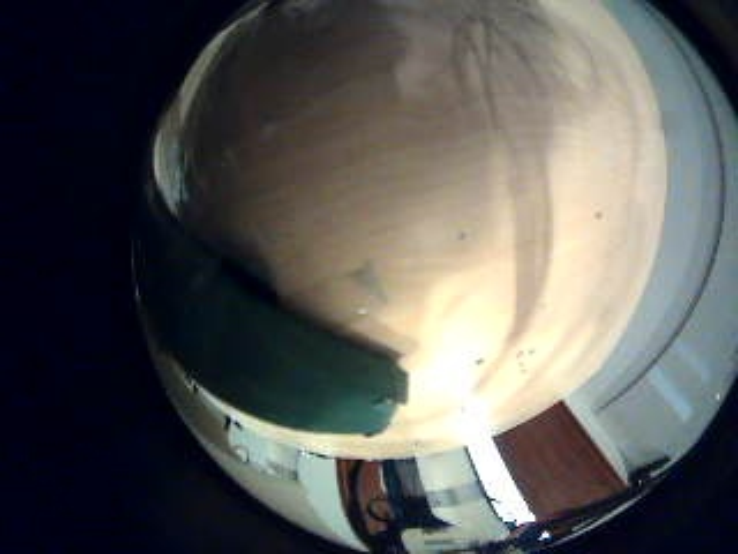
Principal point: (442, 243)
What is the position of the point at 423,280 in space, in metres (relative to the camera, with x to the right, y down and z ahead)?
(-0.005, 0.010, 0.045)

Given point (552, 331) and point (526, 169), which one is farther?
point (552, 331)

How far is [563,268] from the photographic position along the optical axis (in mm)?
58

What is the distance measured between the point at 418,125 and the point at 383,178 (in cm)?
1.4

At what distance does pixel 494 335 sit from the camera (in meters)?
0.06

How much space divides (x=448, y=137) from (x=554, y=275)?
0.194ft

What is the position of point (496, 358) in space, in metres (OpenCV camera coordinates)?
(0.024, 0.051, 0.066)

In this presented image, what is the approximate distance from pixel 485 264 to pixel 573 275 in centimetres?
4.5

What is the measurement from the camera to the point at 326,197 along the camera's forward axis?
33 millimetres

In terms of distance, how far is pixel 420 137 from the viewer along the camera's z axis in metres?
0.03

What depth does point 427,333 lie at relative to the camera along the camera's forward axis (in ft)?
0.17

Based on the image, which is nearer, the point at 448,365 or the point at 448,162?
the point at 448,162

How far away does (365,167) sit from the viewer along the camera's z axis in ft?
0.11

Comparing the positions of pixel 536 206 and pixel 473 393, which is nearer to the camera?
pixel 536 206

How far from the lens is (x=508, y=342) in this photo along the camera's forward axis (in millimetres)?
64

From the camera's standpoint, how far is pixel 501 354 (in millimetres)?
66

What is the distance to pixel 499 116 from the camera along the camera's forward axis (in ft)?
0.12

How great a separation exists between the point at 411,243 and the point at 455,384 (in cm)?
7.1

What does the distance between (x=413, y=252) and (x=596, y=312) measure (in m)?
0.12

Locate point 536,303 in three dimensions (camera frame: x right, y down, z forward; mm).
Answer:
(36, 23, 60)

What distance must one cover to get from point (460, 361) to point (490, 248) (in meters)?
0.05
